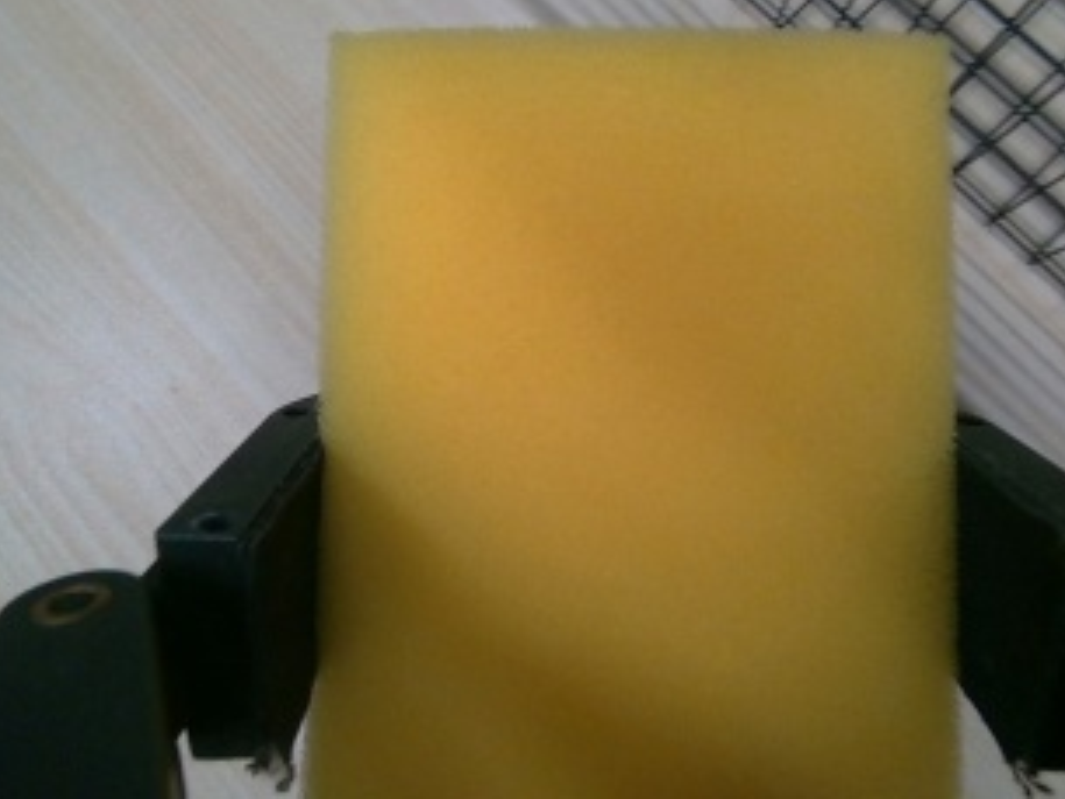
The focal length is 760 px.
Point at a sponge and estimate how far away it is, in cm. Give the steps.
Location: (633, 420)
Edge pixels: (322, 415), (951, 415)
Size in the image = 951 - 322 = 629 px
True size ≈ 6.6 cm
Depth = focal length × true size / size in the image = 760 × 6.6 / 629 = 8.0 cm
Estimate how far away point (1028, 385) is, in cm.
16.7
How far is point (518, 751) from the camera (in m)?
0.077
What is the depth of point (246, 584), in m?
0.064
